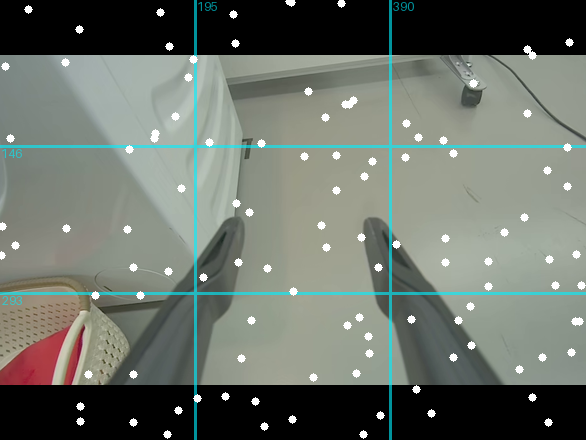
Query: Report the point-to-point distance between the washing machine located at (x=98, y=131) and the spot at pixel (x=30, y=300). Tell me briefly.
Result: Close to 28.6 centimeters.
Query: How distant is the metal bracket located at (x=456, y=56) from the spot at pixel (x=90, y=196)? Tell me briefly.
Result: The distance is about 83.8 centimeters.
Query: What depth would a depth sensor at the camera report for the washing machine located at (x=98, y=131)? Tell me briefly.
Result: 22.3 centimeters.
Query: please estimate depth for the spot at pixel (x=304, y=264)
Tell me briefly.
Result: Roughly 48.6 centimeters.
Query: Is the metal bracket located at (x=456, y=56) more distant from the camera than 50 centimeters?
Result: yes
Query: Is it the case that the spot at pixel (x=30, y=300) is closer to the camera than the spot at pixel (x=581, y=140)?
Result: yes
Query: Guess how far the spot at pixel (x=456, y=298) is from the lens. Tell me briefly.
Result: Roughly 41.8 centimeters.
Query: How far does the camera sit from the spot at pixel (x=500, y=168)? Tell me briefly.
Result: It's about 55.9 centimeters away.
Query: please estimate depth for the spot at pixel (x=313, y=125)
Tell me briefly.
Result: 72.7 centimeters, roughly.
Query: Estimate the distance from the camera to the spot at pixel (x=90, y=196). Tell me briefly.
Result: The spot at pixel (x=90, y=196) sits about 26.9 centimeters away.
